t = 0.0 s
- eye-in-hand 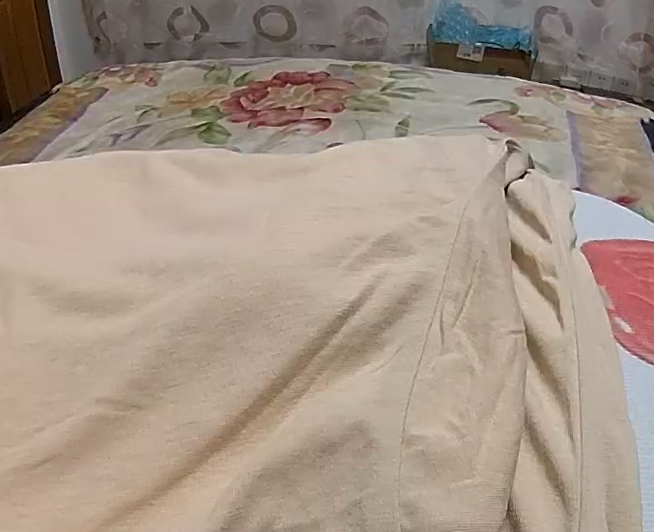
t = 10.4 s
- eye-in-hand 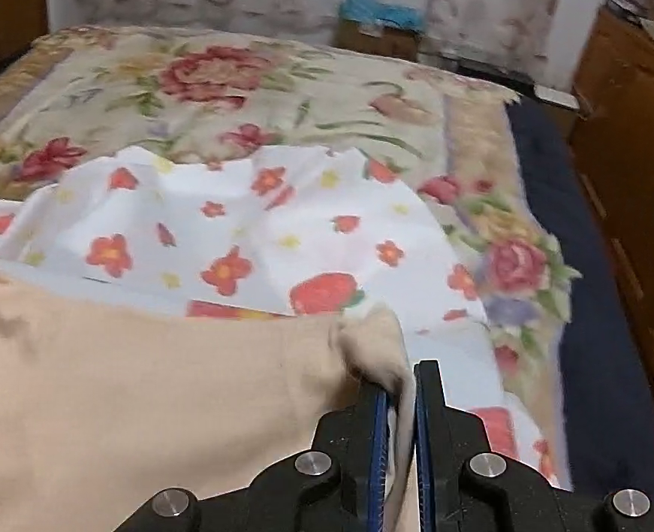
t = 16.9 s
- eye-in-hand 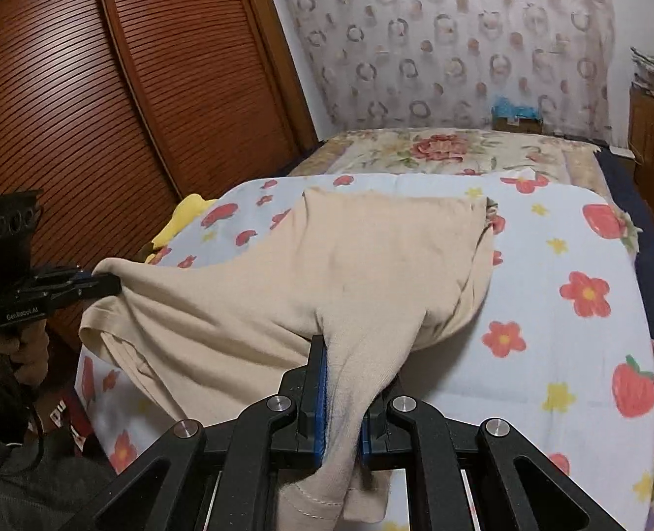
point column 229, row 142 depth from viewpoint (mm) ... 1139
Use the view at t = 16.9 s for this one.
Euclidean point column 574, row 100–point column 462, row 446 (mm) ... 2136
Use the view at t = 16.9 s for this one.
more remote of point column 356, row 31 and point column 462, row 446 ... point column 356, row 31
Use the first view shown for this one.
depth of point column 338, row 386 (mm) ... 146
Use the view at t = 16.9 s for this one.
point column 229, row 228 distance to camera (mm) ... 465
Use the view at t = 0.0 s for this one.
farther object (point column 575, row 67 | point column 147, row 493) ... point column 575, row 67
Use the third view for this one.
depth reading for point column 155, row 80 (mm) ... 782
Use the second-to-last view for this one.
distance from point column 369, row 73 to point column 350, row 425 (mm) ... 1100
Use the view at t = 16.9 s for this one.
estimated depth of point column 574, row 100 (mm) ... 1234
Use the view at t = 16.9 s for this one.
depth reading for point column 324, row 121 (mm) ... 2325
